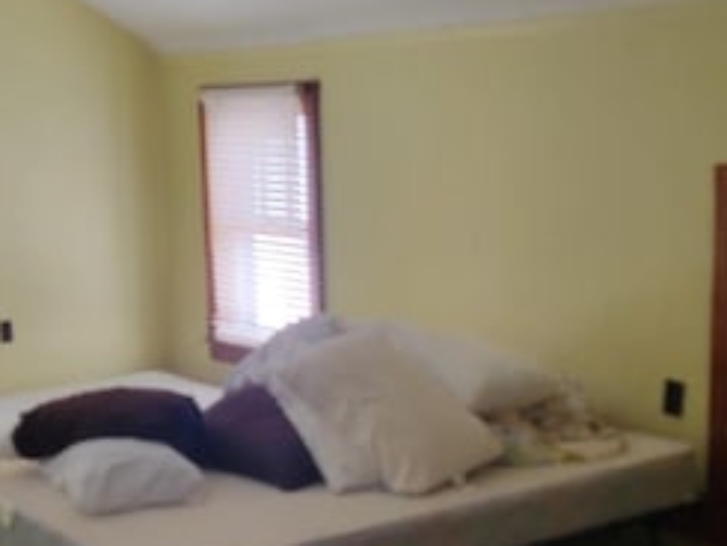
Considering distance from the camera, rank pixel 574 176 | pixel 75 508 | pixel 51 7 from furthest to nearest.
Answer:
pixel 51 7
pixel 574 176
pixel 75 508

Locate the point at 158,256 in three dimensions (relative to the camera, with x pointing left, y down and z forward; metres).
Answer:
(0.96, -0.08, 6.69)

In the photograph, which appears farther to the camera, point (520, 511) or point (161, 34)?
point (161, 34)

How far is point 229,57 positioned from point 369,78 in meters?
0.92

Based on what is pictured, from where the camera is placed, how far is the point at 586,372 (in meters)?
4.77

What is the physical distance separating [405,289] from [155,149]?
1.74 m

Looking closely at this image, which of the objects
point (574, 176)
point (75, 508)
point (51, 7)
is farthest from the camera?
point (51, 7)

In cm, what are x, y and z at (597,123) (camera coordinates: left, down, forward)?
(-75, -48, 463)

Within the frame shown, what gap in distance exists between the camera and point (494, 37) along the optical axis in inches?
195

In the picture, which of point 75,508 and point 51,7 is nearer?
point 75,508

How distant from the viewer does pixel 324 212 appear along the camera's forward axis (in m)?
5.78

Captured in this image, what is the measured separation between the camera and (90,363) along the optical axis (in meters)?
6.52

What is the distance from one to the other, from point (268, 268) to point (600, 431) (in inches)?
84.5

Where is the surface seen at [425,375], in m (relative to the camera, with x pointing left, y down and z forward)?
(-0.18, 0.30, 4.14)

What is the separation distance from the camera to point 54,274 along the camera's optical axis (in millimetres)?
6365

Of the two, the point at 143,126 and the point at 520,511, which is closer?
the point at 520,511

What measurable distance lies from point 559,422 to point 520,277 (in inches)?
28.6

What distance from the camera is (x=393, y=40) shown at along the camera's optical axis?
210 inches

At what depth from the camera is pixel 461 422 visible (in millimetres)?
4002

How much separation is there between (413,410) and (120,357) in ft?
9.69

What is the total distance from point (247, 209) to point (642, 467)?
258 cm

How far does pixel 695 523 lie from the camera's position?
4.46 meters

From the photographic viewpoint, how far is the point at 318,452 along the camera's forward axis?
3904mm
